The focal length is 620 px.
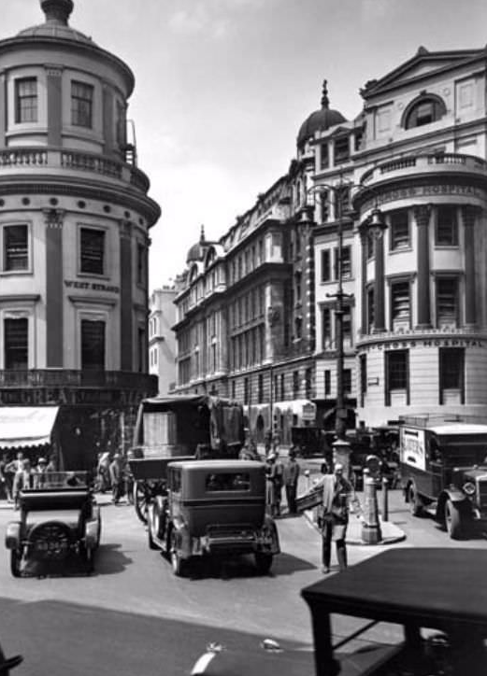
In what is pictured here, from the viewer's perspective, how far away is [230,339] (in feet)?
37.3

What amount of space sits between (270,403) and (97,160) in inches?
340

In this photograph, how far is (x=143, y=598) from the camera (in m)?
8.53

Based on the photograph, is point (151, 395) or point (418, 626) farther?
point (151, 395)

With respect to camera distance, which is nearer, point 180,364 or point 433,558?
point 433,558

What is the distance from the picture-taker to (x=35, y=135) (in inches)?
247

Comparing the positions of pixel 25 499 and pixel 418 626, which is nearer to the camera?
pixel 418 626

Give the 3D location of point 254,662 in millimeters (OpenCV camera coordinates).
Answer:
(64, 1875, 3556)

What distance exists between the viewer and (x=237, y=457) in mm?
18034

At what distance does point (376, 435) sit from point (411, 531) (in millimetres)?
10115

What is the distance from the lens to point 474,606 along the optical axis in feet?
8.74

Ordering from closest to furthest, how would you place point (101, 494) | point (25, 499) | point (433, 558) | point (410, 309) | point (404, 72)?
point (433, 558)
point (404, 72)
point (25, 499)
point (410, 309)
point (101, 494)

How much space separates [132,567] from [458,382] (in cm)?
682

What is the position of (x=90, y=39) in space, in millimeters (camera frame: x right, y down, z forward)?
(-1041, -2025, 4209)

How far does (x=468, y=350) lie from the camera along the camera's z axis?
9.55 meters

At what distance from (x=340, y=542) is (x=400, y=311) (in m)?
6.37

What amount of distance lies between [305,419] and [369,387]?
13789mm

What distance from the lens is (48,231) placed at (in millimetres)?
9144

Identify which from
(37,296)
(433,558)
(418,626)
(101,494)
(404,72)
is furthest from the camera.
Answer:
(101,494)

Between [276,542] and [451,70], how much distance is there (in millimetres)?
7476

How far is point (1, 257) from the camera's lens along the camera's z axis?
31.1 ft

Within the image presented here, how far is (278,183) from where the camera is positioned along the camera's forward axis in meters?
5.82

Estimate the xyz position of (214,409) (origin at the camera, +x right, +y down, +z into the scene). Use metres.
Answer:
(-0.67, 1.65, 14.29)
